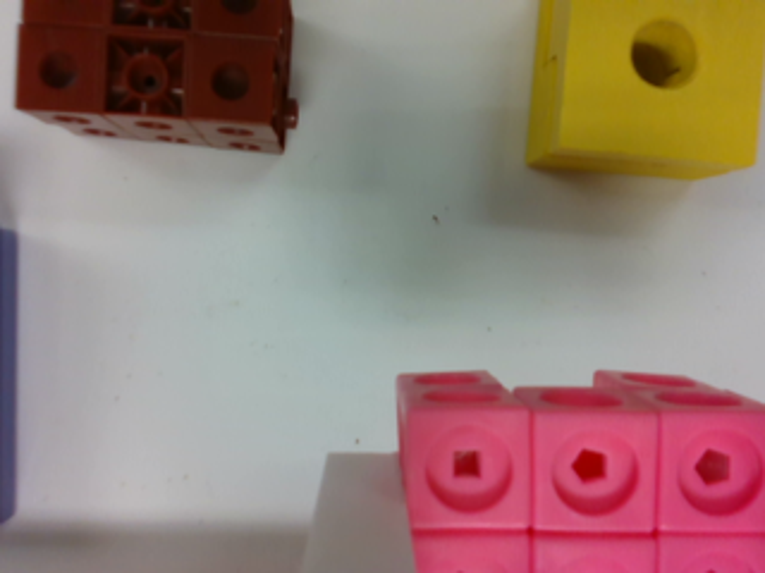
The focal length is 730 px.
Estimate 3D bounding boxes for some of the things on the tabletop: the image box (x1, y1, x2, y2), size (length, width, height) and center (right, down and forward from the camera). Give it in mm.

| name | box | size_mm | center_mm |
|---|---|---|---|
| dark red cube block | [186, 36, 296, 148] | [22, 21, 38] | [-34, -46, 185] |
| dark red cube block | [105, 29, 198, 143] | [21, 18, 39] | [-54, -47, 183] |
| dark red cube block | [17, 24, 129, 138] | [20, 18, 38] | [-72, -48, 183] |

